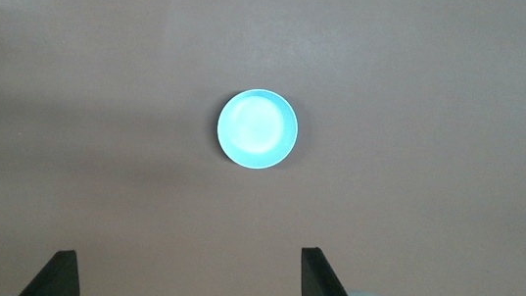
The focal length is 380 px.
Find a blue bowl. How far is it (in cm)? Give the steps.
Location: (259, 128)
Opposite edges: (216, 129), (298, 129)
Apparent span = 298 - 216 = 82 px
Actual span ~ 12.5 cm
Distance from the camera = focal length * actual span / apparent span = 380 * 12.5 / 82 = 57.9 cm
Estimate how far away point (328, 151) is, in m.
0.62
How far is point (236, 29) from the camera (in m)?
0.60
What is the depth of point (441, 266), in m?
0.64
